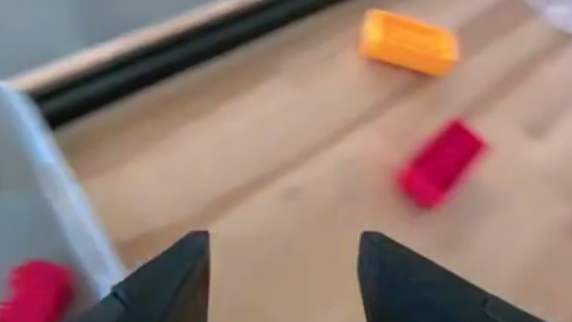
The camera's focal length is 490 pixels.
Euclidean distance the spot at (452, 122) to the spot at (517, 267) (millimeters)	103
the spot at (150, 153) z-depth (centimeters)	28
